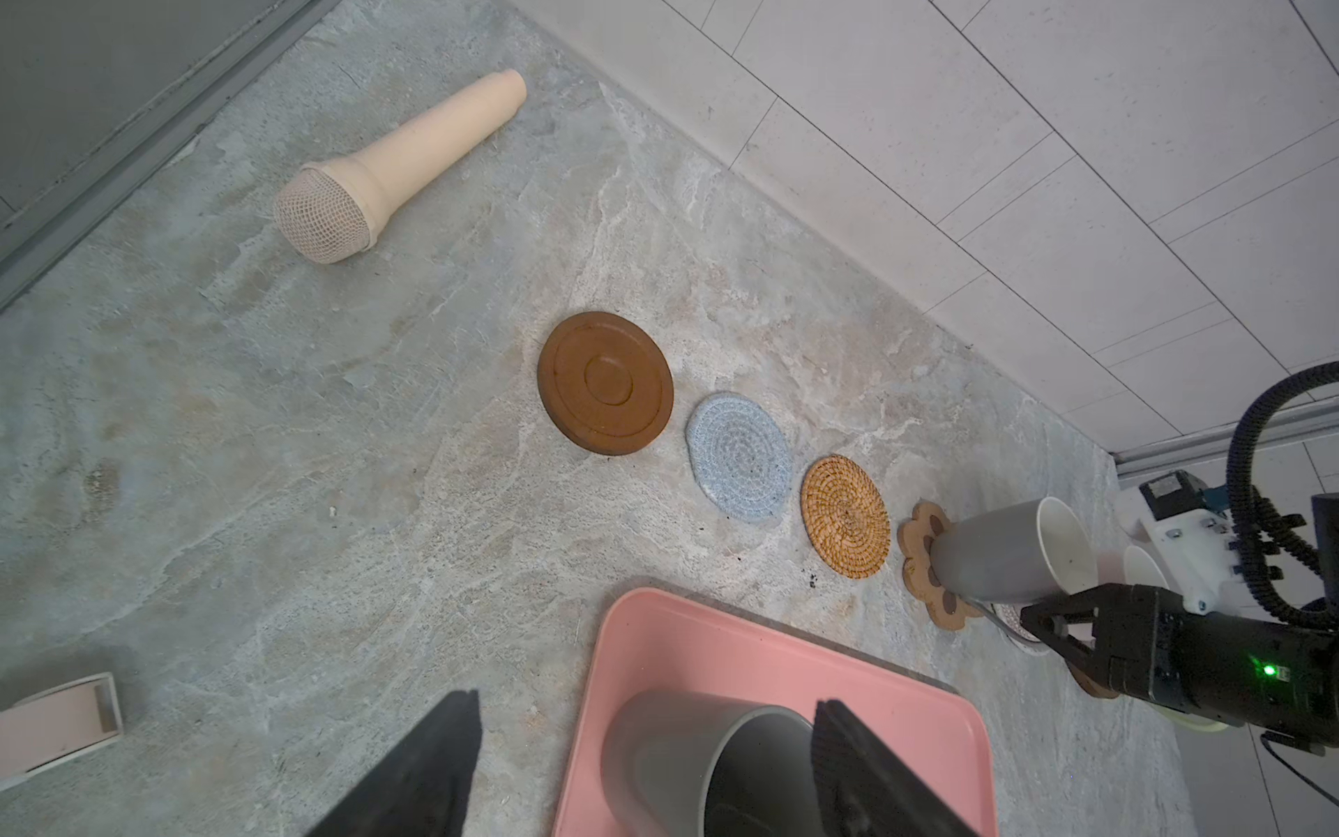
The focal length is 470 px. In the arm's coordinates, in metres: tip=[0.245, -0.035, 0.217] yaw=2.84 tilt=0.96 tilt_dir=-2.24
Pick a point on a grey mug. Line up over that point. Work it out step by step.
Grey mug: at (1006, 555)
Going straight down, the gripper lands at: (484, 671)
Offset right in the image ~ 0.405 m
Offset up in the image ~ 0.078 m
Image right, in the arm's axes = (cos(yaw), sin(yaw)) = (cos(2.84), sin(2.84)) = (-0.955, 0.297)
Image up, in the arm's axes = (-sin(yaw), cos(yaw)) = (-0.297, -0.955)
Move = offset right * image right + offset up * image up = 0.405 * (-0.955, 0.297) + 0.078 * (-0.297, -0.955) = (-0.410, 0.046) m
Target = tip + move = (0.245, -0.035) + (-0.410, 0.046) = (-0.165, 0.011) m
Length of the move = sqrt((-0.410)**2 + 0.046**2) = 0.413 m
Lined up before moving (within 0.02 m)? 0.413 >= 0.02, so no
